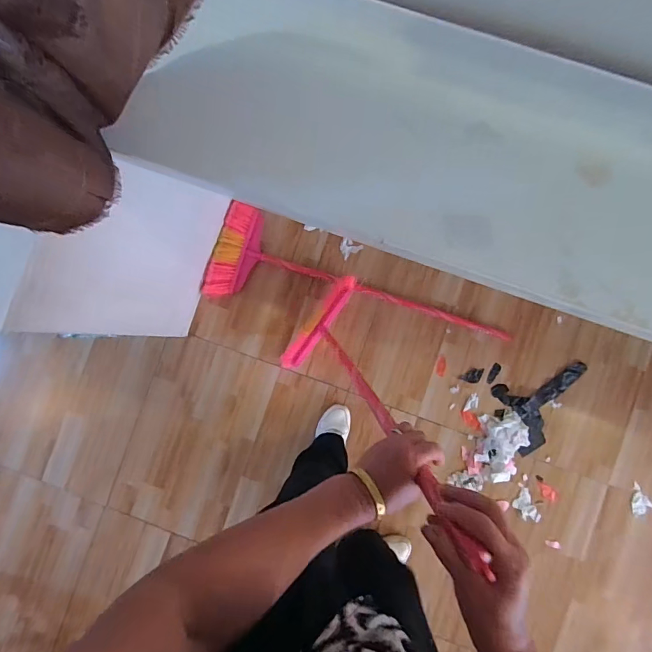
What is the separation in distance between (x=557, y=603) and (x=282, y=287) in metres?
1.223

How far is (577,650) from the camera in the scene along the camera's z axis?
117.9 cm

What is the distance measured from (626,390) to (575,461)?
0.260 metres

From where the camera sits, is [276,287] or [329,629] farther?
[276,287]

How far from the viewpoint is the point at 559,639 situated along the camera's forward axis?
116.6 centimetres

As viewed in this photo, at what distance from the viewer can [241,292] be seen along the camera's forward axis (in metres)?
1.238

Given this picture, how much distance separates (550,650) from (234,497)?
1008 millimetres

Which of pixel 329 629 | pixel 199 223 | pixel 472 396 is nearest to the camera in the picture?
pixel 329 629

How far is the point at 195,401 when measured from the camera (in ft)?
4.010

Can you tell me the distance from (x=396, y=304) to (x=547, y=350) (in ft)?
1.536

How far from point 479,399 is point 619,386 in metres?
0.420

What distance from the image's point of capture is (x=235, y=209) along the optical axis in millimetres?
1231

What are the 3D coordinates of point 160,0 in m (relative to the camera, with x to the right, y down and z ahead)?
(-0.199, -0.392, 0.488)

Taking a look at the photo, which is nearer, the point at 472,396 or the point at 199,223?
the point at 199,223

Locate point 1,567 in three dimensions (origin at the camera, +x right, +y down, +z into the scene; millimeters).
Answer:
(-943, 702, 1173)

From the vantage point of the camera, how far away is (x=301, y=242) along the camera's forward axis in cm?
126.3

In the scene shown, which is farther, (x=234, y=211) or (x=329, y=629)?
(x=234, y=211)

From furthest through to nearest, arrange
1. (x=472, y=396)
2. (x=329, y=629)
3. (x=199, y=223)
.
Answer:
1. (x=472, y=396)
2. (x=199, y=223)
3. (x=329, y=629)

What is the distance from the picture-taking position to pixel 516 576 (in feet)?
1.124

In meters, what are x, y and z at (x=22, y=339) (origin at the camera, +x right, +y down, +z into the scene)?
(-0.912, 0.041, 1.217)

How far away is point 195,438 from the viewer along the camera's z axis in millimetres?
1214

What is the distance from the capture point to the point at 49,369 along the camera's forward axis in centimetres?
122.3

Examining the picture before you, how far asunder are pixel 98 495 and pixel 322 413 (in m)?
0.707
